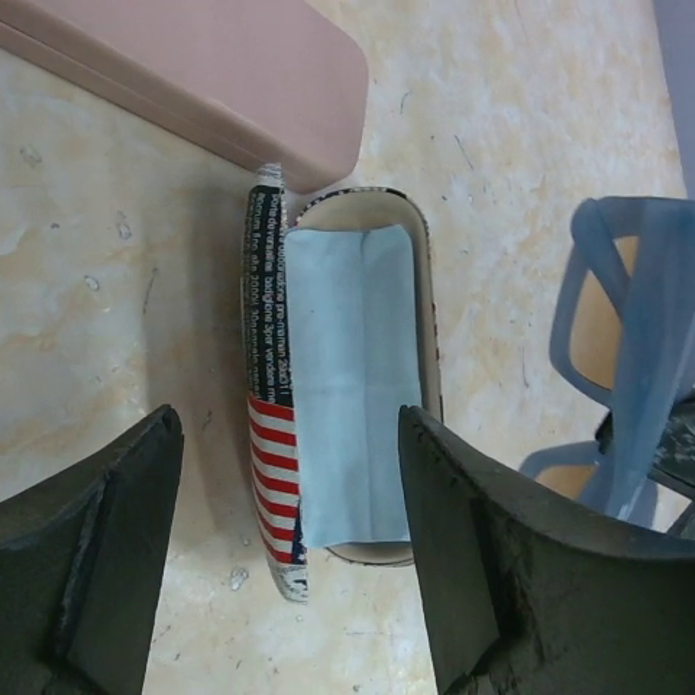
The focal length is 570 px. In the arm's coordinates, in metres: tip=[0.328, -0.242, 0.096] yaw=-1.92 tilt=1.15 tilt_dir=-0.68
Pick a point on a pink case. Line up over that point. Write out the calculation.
Pink case: at (258, 80)
Going straight down, the gripper lands at: (167, 428)
Offset right in the image ≈ 0.017 m
Offset up in the image ≈ 0.133 m
Image right, in the arm's axes = (cos(yaw), sin(yaw)) = (cos(-1.92), sin(-1.92)) = (-0.342, -0.940)
Image up, in the arm's axes = (-sin(yaw), cos(yaw)) = (0.940, -0.342)
Move = offset right × image right + offset up × image up = 0.017 × (-0.342, -0.940) + 0.133 × (0.940, -0.342) = (0.119, -0.061) m
Goal = tip + move = (0.328, -0.242) + (0.119, -0.061) = (0.447, -0.303) m
Distance to move = √(0.119² + (-0.061)²) = 0.134 m
Lined up to begin with (within 0.02 m)? 0.134 ≥ 0.02, so no
